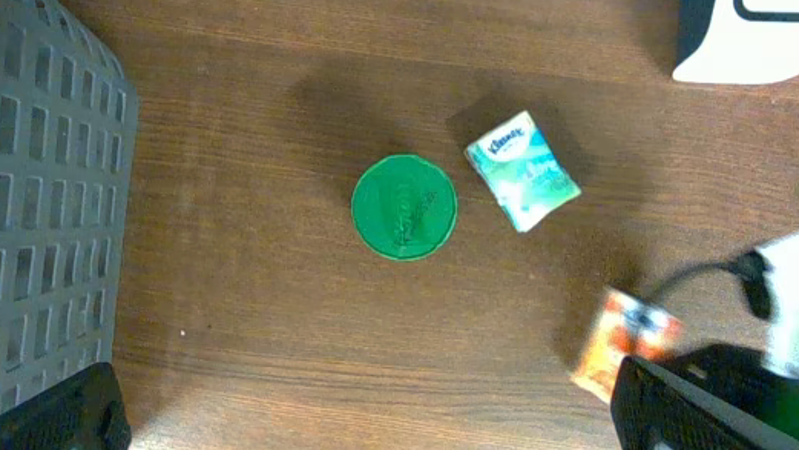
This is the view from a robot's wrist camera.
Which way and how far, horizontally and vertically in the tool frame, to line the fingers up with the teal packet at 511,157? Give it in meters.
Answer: Right 0.102 meters, then down 0.051 meters
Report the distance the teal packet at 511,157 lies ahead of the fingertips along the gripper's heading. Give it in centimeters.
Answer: Approximately 27.1 centimeters
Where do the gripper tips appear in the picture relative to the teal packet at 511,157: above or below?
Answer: Below
